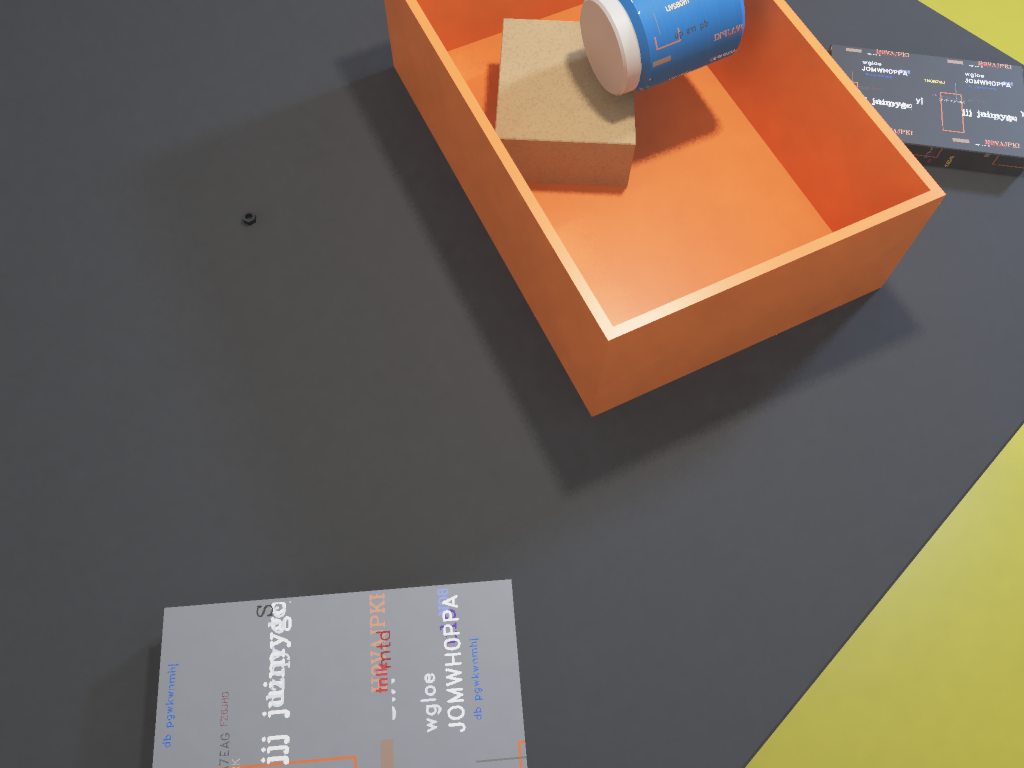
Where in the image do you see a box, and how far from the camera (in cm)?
[560, 108], 74.2 cm

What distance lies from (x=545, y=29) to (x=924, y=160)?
33.9 centimetres

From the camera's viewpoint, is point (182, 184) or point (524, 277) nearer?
point (524, 277)

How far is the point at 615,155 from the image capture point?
0.740 m

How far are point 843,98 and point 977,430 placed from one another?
0.263 metres

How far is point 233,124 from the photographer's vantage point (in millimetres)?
806

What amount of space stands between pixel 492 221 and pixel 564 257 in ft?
0.460

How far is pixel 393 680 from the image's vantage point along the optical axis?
579mm

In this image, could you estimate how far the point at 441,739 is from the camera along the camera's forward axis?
1.853 ft

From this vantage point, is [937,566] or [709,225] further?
[937,566]

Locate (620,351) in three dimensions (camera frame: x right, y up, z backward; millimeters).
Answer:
(71, 21, -606)

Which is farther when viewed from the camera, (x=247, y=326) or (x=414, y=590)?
(x=247, y=326)

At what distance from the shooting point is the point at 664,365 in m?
0.666

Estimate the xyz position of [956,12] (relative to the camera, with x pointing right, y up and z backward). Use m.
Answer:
(1.026, 0.857, -2.149)

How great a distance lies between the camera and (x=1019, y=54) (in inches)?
82.48

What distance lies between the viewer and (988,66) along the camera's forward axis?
2.659ft

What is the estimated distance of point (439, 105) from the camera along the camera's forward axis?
29.08 inches

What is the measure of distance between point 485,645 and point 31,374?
40.2 cm
